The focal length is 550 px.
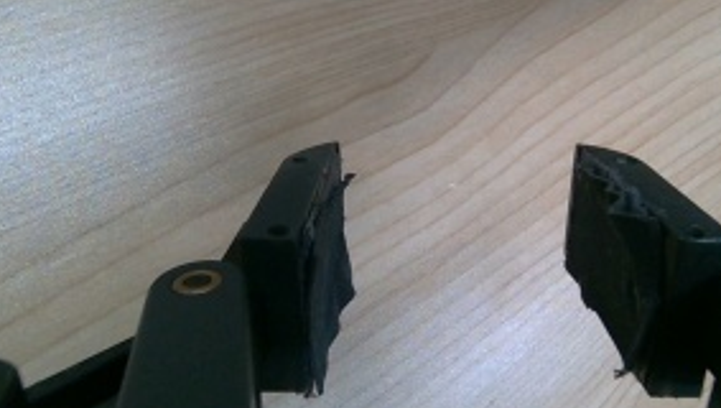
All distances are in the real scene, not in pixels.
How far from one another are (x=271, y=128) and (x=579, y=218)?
0.073 m

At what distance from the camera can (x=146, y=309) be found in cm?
6.8

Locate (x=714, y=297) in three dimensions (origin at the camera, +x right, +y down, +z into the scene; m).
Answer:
(0.048, 0.013, 0.072)

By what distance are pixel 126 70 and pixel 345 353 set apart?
8.2 cm

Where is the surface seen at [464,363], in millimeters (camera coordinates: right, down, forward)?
(28, 43, 148)

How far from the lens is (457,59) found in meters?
0.151

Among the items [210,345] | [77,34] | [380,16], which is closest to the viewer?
[210,345]

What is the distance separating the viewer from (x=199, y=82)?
0.127 m

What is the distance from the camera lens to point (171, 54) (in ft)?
0.411

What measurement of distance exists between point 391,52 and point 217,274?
3.49 inches

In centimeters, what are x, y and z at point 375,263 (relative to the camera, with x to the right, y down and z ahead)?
(0.4, 1.5, 14.1)

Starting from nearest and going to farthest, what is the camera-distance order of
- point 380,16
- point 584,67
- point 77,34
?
1. point 77,34
2. point 380,16
3. point 584,67

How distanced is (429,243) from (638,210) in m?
0.071

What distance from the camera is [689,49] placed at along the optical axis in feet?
0.604

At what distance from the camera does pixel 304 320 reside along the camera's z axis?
7.8 centimetres

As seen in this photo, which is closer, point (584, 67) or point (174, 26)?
point (174, 26)

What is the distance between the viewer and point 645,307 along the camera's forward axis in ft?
0.246

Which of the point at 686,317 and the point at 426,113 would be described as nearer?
the point at 686,317

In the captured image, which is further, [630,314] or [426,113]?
[426,113]

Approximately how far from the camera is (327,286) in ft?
0.292

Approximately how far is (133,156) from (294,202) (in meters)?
0.056

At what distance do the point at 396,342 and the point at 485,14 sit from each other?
0.310ft

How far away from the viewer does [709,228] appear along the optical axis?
7.2cm
